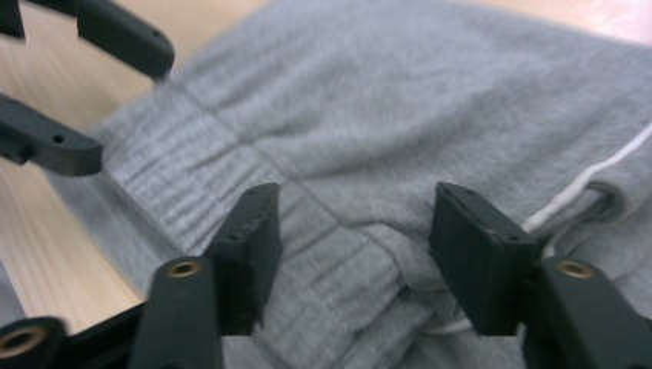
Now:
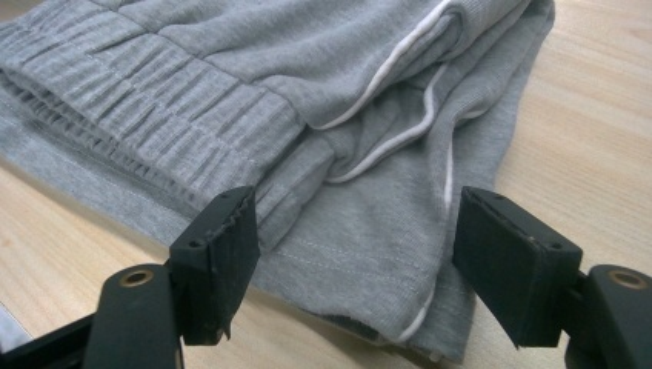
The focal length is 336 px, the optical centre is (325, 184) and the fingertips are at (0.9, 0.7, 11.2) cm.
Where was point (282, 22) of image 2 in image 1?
[388, 154]
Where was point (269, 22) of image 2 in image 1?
[375, 153]
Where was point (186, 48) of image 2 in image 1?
[282, 169]
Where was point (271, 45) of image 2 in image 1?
[374, 181]
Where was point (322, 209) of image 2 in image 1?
[410, 366]
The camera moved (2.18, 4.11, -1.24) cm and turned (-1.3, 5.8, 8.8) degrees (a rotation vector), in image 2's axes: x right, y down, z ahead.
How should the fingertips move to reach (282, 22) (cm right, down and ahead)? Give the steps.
In image 1: (388, 154)
Lens distortion: small
Corrected for the turn = (388, 154) rotated by (1.3, -5.8, -8.8) degrees = (348, 140)
Parallax in y = 140 − 22 = 118 px
Pixels from centre = 140 − 184 = -44 px
Depth = (focal length × move down − pixels from centre × move ahead) / parallax = (336 × 4.11 − (-44) × (-1.24)) / 118 = (1380.96 − 54.56) / 118 = 1326.4 / 118 = 11.2 cm
Right of the camera = (x − centre x) × depth / focal length = (282 − 325) × 11.2 / 336 = -1.4 cm
Down from the camera = (y − centre y) × depth / focal length = (22 − 184) × 11.2 / 336 = -5.4 cm
Offset = (right, down, depth) − fingertips = (-1.4, -5.4, 11.2) − (0.9, 0.7, 11.2) = (-2.3, -6.1, 0.0) cm
Would closing now pinch that exact spot? no
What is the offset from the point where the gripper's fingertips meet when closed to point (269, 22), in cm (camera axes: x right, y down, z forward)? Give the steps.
In image 1: (375, 153)
Lens distortion: small
Corrected for the turn = (375, 153) rotated by (1.3, -5.8, -8.8) degrees = (335, 141)
Parallax in y = 141 − 22 = 119 px
Pixels from centre = 141 − 184 = -43 px
Depth = (focal length × move down − pixels from centre × move ahead) / parallax = (336 × 4.11 − (-43) × (-1.24)) / 119 = (1380.96 − 53.32) / 119 = 1327.64 / 119 = 11.2 cm
Right of the camera = (x − centre x) × depth / focal length = (269 − 325) × 11.2 / 336 = -1.9 cm
Down from the camera = (y − centre y) × depth / focal length = (22 − 184) × 11.2 / 336 = -5.4 cm
Offset = (right, down, depth) − fingertips = (-1.9, -5.4, 11.2) − (0.9, 0.7, 11.2) = (-2.8, -6.1, 0.0) cm
Would closing now pinch that exact spot? no
